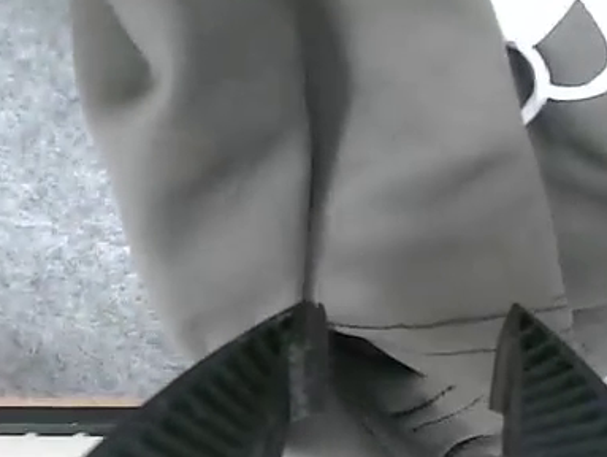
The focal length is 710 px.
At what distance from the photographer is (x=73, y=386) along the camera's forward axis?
0.715 feet

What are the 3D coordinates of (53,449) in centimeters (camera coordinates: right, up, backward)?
(-7.3, -6.5, -22.0)

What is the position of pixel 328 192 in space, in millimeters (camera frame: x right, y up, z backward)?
(6, 8, -157)

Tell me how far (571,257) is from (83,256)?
123mm

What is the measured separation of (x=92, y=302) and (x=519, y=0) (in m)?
0.134

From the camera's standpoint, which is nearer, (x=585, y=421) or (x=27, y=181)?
(x=585, y=421)

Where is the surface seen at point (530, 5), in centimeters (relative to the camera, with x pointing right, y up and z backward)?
(4.6, 4.5, -14.0)

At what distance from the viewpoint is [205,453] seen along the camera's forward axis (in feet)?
0.314

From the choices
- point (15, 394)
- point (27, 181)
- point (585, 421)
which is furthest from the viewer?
point (15, 394)

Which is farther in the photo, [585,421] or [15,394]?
[15,394]

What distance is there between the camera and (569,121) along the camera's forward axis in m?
0.150

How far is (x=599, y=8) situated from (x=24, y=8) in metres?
0.121

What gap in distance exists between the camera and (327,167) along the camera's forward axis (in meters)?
0.154

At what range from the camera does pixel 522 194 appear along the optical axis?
0.500 feet

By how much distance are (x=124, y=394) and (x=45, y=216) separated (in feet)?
0.199

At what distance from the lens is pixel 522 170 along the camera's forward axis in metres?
0.151

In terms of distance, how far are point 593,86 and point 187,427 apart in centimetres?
10.6

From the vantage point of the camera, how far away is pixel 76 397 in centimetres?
22.0

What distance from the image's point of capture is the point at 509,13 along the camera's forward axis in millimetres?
141

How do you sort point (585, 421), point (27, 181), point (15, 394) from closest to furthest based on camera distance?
1. point (585, 421)
2. point (27, 181)
3. point (15, 394)

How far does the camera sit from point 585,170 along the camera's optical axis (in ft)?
0.505

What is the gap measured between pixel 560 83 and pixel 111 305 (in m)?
0.129
